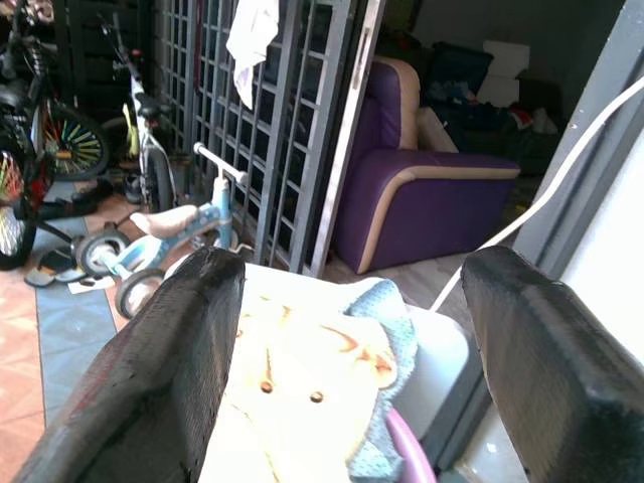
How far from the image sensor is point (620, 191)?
62.3cm

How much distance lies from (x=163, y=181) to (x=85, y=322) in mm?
528

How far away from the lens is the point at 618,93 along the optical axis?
0.561 meters

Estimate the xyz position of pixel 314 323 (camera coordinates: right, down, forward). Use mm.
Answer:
(-8, 92, 434)

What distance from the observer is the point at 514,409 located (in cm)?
7.8

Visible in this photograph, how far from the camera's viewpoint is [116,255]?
4.339 ft

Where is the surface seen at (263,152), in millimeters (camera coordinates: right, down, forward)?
(-206, -297, 1427)

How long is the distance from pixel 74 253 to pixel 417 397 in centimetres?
125.6

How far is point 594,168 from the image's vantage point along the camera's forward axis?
607 mm

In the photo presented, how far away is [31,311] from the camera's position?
3.825 ft

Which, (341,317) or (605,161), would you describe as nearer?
(341,317)

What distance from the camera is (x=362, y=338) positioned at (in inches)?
16.86

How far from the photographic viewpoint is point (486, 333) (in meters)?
0.092

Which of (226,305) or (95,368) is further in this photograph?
(226,305)

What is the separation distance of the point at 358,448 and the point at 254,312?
0.561 ft

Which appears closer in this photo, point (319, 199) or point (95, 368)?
point (95, 368)

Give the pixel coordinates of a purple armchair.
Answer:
(423, 201)

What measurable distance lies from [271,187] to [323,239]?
0.825 ft
